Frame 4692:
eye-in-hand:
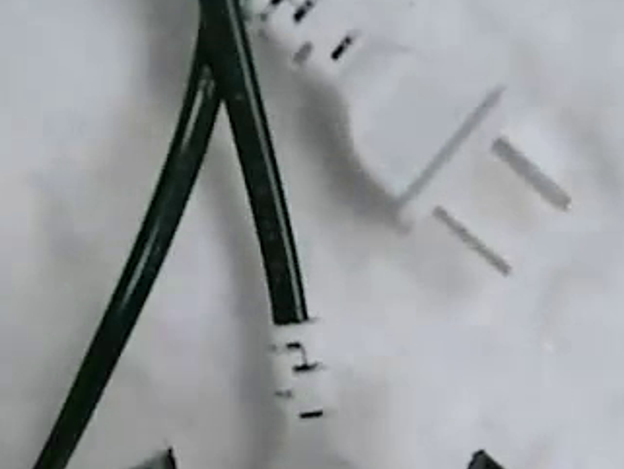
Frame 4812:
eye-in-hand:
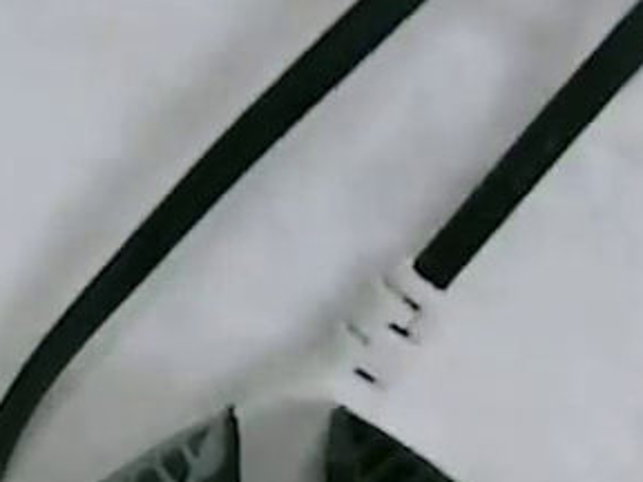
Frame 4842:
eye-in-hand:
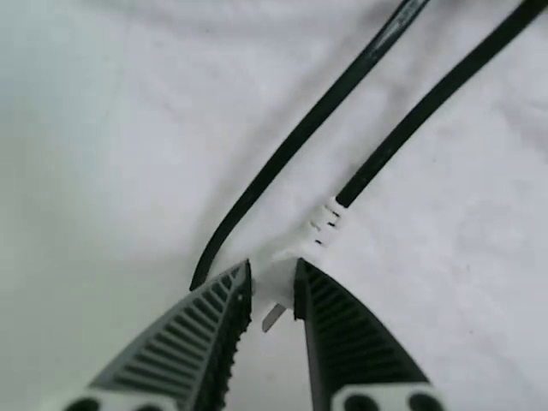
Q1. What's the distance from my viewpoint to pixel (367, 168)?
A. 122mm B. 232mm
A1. A.

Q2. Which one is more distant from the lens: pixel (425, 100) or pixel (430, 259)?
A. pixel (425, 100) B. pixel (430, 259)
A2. B.

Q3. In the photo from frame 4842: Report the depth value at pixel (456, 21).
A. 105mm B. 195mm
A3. A.

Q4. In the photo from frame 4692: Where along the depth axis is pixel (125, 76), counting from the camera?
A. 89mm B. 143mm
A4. B.

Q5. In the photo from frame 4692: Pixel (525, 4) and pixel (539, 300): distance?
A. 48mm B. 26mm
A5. A.

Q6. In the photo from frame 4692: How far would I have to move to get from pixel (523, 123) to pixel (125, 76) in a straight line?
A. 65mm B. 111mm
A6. A.

